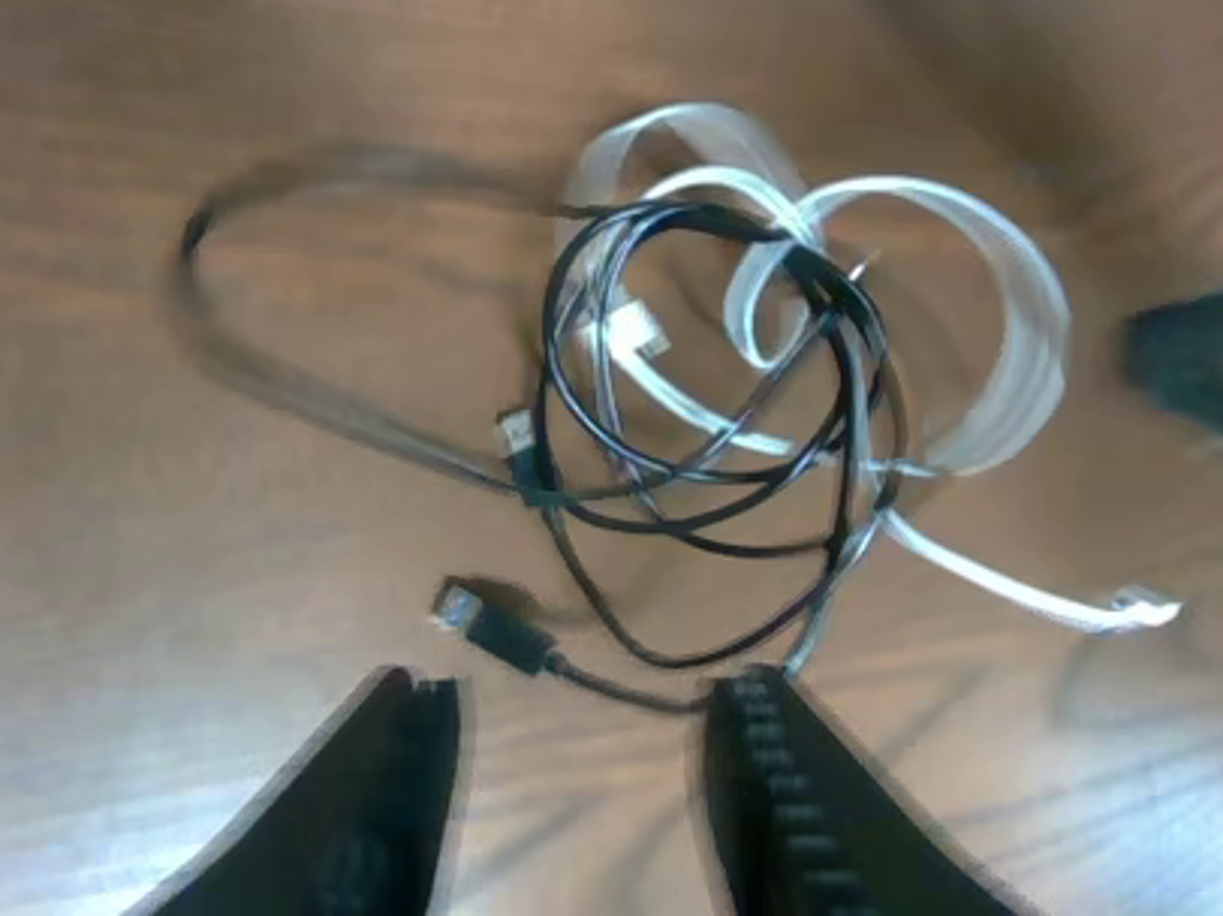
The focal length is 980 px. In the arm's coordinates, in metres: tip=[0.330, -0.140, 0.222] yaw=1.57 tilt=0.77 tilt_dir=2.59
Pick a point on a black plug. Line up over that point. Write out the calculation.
Black plug: at (489, 625)
Spot straight below the gripper: (234, 602)
Gap right in the image ≈ 0.084 m
Gap up in the image ≈ -0.008 m
Image right, in the arm's axes = (cos(yaw), sin(yaw)) = (cos(1.57), sin(1.57)) = (0.001, 1.000)
Image up, in the arm's axes = (-sin(yaw), cos(yaw)) = (-1.000, 0.001)
Move = gap right × image right + gap up × image up = 0.084 × (0.001, 1.000) + (-0.008) × (-1.000, 0.001) = (0.008, 0.084) m
Target = tip + move = (0.330, -0.140) + (0.008, 0.084) = (0.338, -0.056) m
Distance to move = √(0.008² + 0.084²) = 0.084 m
Lined up before moving (within 0.02 m)? 0.084 ≥ 0.02, so no
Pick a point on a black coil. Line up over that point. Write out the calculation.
Black coil: at (670, 480)
Spot straight below the gripper: (234, 602)
Gap right in the image ≈ 0.155 m
Gap up in the image ≈ 0.044 m
Image right, in the arm's axes = (cos(yaw), sin(yaw)) = (cos(1.57), sin(1.57)) = (0.001, 1.000)
Image up, in the arm's axes = (-sin(yaw), cos(yaw)) = (-1.000, 0.001)
Move = gap right × image right + gap up × image up = 0.155 × (0.001, 1.000) + 0.044 × (-1.000, 0.001) = (-0.044, 0.155) m
Target = tip + move = (0.330, -0.140) + (-0.044, 0.155) = (0.286, 0.015) m
Distance to move = √((-0.044)² + 0.155²) = 0.161 m
Lined up before moving (within 0.02 m)? 0.161 ≥ 0.02, so no
